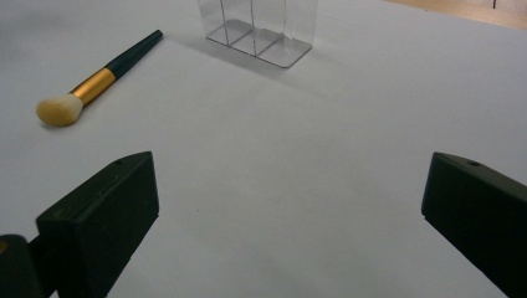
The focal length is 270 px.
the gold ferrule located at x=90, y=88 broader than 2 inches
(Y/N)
N

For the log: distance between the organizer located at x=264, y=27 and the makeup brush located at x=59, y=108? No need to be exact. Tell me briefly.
Roughly 8 inches in a straight line.

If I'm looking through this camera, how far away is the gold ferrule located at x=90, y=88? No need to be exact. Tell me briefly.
11 inches.

